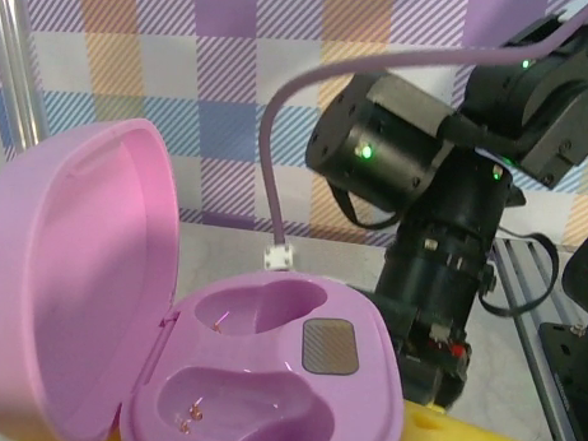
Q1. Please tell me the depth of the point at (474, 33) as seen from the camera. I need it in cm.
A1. It's roughly 63.6 cm from the lens.

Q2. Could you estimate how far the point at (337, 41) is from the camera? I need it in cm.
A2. Depth: 66.8 cm.

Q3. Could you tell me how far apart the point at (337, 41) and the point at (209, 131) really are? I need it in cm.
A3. It comes to 22.7 cm.

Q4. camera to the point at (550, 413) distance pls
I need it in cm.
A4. I'd estimate 41.5 cm.

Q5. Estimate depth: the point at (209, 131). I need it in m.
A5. 0.752 m.

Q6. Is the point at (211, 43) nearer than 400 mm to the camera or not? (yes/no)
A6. no

